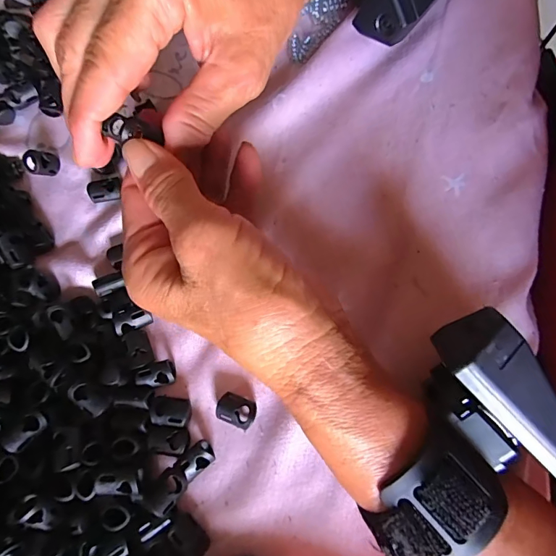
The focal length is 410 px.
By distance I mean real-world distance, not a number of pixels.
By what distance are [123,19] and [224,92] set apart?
0.160 feet

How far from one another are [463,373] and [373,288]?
7.8 cm

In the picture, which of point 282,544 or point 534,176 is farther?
point 534,176

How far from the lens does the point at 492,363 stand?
0.162 m

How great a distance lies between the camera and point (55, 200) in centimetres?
24.7

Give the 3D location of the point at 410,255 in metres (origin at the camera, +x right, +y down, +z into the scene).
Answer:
(0.074, -0.013, 0.235)

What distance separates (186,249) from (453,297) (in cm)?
15.1

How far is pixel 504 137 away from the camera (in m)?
0.243

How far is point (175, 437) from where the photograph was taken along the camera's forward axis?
0.211m

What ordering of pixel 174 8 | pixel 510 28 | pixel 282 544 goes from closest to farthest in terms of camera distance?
pixel 174 8 < pixel 282 544 < pixel 510 28

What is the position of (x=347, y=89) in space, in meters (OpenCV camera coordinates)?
(0.044, -0.120, 0.259)

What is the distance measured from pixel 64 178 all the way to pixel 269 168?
12.7 centimetres

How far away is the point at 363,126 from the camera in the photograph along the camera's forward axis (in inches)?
9.94

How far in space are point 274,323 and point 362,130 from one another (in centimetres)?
15.9

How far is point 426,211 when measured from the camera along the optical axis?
0.783 ft

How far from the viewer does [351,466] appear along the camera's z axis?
15.4cm

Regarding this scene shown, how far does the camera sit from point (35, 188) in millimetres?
248

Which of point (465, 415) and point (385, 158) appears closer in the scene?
point (465, 415)

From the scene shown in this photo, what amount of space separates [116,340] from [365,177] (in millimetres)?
168

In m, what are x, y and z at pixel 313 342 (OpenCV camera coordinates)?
(0.013, 0.023, 0.152)

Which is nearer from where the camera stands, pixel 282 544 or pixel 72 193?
pixel 282 544

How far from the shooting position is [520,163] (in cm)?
24.1

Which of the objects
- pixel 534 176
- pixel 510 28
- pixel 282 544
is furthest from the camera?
pixel 510 28
